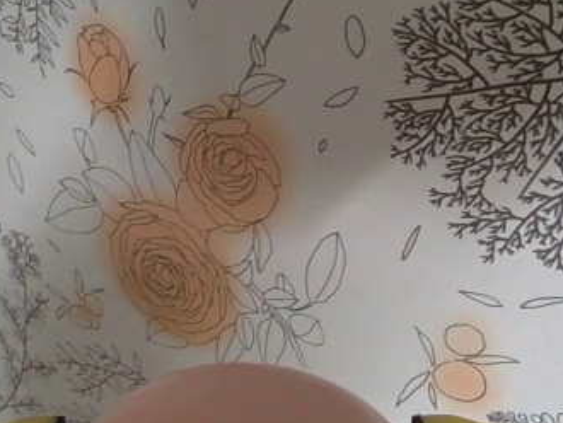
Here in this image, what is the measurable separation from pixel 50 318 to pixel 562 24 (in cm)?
17.7

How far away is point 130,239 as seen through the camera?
0.585ft

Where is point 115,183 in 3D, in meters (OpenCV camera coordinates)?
(-0.043, -0.007, 0.171)

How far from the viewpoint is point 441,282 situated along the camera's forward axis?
136 millimetres

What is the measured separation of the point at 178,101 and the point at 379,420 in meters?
0.09

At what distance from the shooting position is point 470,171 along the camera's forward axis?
122 millimetres

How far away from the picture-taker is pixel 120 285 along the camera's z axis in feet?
0.62

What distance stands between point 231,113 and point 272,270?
3.9cm

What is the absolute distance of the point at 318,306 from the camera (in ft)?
0.51

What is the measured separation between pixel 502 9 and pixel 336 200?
50 millimetres

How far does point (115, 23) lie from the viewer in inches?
5.80

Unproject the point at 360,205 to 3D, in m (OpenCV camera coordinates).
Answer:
(0.016, -0.001, 0.137)

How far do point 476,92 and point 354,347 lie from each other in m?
0.07

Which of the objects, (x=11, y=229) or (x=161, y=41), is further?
(x=11, y=229)

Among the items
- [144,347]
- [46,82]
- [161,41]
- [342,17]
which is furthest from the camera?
[144,347]

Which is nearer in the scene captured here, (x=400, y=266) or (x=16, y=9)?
(x=400, y=266)

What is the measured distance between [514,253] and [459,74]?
0.114 ft

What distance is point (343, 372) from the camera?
0.528 ft

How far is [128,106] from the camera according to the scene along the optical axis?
0.16 metres

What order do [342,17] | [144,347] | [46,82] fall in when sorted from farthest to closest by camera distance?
[144,347] > [46,82] > [342,17]

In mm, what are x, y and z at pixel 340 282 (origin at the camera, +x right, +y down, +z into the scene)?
(13, 16, 149)

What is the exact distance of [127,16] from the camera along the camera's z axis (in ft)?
0.47
